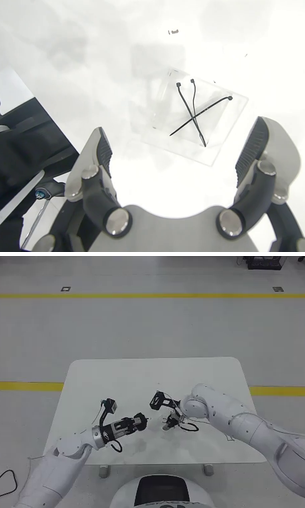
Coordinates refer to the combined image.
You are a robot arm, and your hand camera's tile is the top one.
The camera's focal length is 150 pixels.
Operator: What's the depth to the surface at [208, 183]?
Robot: 235 millimetres
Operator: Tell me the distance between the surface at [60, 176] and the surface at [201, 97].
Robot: 740 millimetres
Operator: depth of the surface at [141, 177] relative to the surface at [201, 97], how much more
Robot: 68 millimetres
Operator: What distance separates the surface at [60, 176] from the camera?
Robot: 725 millimetres
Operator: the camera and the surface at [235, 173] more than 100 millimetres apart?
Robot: Yes
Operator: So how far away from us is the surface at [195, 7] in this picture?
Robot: 153 millimetres
